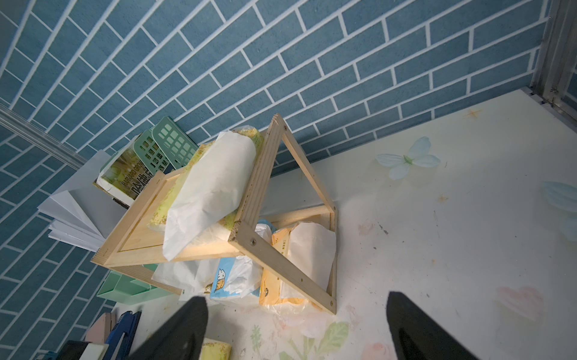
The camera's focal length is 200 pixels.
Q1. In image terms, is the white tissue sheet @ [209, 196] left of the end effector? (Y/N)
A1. Y.

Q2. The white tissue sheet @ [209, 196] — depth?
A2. 172mm.

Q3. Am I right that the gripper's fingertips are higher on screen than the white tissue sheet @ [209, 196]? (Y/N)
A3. N.

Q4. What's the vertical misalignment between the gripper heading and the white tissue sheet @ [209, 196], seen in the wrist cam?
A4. Up: 4mm.

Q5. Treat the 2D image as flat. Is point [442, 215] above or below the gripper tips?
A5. Above.

